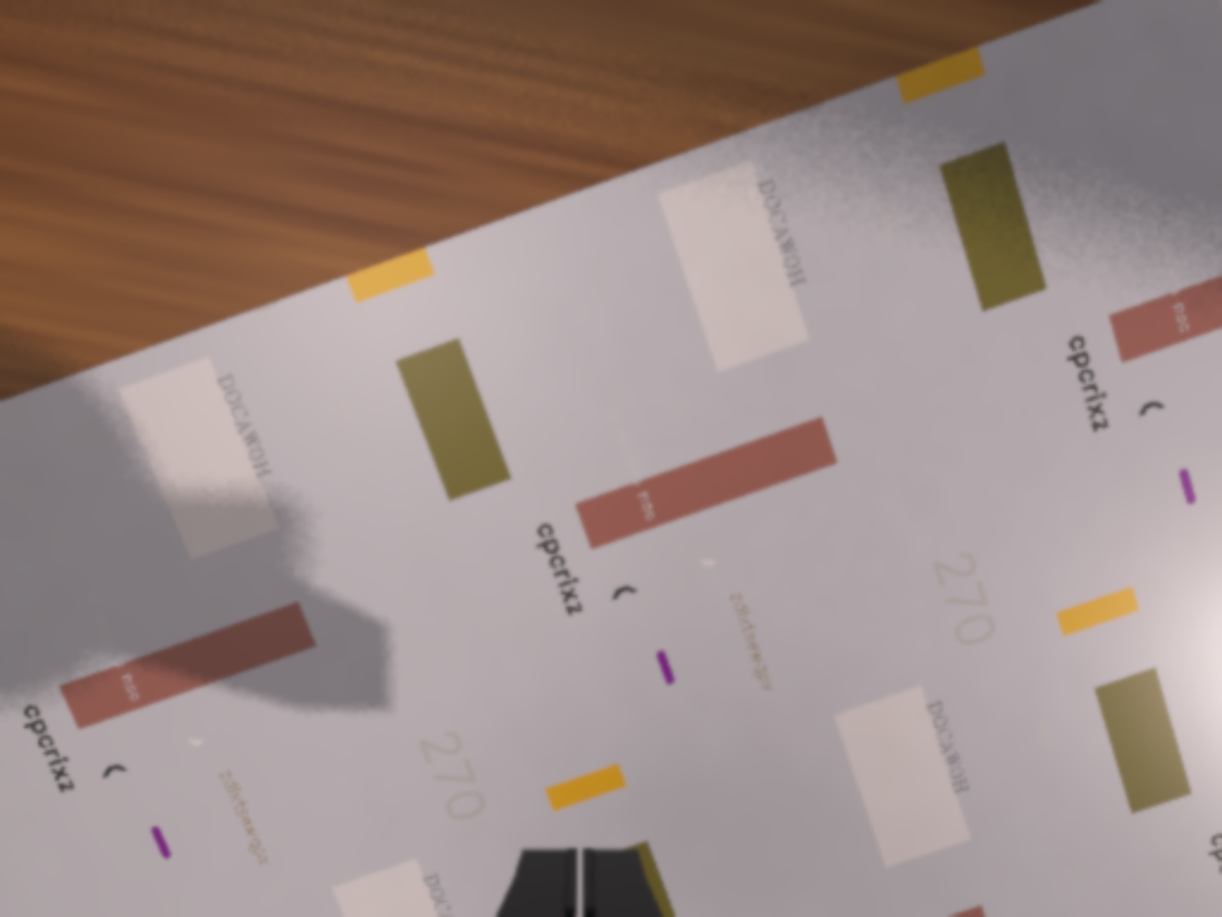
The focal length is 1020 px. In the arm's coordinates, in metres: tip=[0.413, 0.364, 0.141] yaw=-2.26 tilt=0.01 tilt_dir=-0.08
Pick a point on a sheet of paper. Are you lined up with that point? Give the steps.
Sheet of paper: pixel (671, 536)
Where the gripper would land: (582, 761)
Gap right in the picture ≈ 0.015 m
Gap up in the picture ≈ 0.043 m
Picture right, in the arm's axes = (cos(yaw), sin(yaw)) = (cos(-2.26), sin(-2.26)) = (-0.636, -0.772)
Picture up, in the arm's axes = (-sin(yaw), cos(yaw)) = (0.772, -0.636)
Move = gap right × picture right + gap up × picture up = 0.015 × (-0.636, -0.772) + 0.043 × (0.772, -0.636) = (0.024, -0.039) m
Goal = tip + move = (0.413, 0.364) + (0.024, -0.039) = (0.437, 0.325) m
Length of the move = √(0.024² + (-0.039)²) = 0.046 m
Lined up (within 0.02 m)? 0.046 ≥ 0.02, so no
